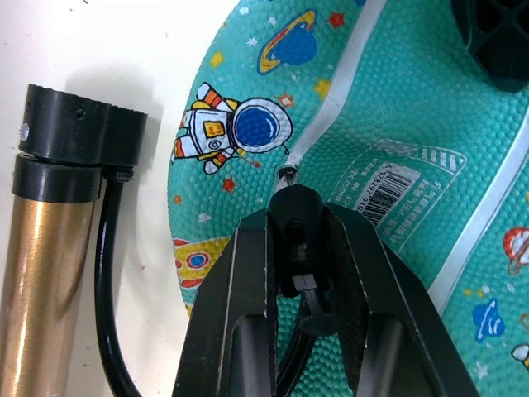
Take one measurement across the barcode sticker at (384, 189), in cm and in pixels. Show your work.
Actual span ≈ 1.1 cm
Opposite edges: (371, 178), (399, 201)
Apparent span = √((399 − 371)² + (201 − 178)²) = 36 px
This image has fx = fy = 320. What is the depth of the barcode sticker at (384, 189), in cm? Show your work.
Distance from the camera = focal length × actual span ÷ apparent span = 320 × 1.1 ÷ 36 = 9.8 cm
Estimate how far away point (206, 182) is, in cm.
11.0
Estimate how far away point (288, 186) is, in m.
0.097
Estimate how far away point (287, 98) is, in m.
0.105
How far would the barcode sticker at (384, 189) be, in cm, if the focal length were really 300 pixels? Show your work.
Distance from the camera = focal length × actual span ÷ apparent span = 300 × 1.1 ÷ 36 = 9.2 cm
